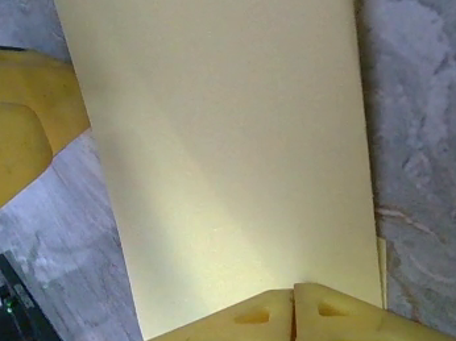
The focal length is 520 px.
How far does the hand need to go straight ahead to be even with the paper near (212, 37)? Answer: 1.5 cm
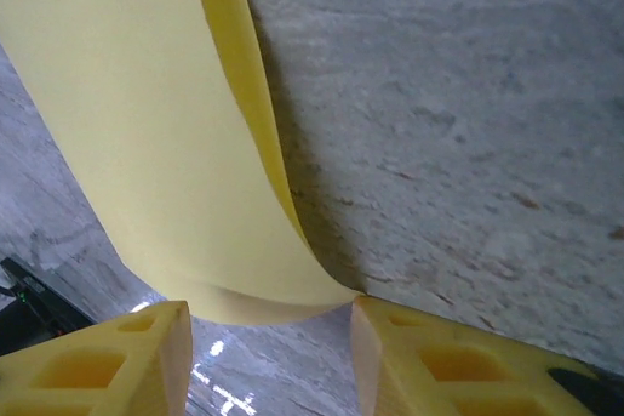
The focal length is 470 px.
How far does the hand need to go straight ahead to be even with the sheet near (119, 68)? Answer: 2.3 cm
